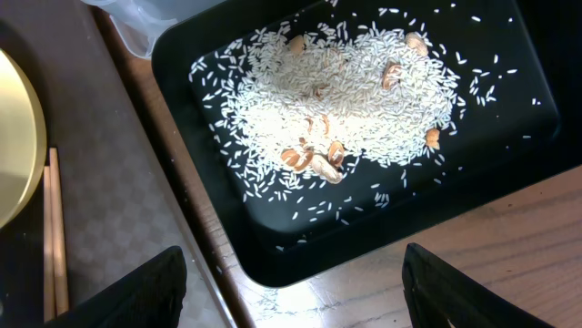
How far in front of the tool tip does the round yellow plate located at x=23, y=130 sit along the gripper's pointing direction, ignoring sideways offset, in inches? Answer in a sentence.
Moving straight along its axis, the tool tip reaches the level of the round yellow plate located at x=23, y=130 after 5.7 in.

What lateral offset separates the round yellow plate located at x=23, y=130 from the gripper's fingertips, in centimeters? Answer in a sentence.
Relative to the jaws, the side-to-side position of the round yellow plate located at x=23, y=130 is 20.9 cm left.

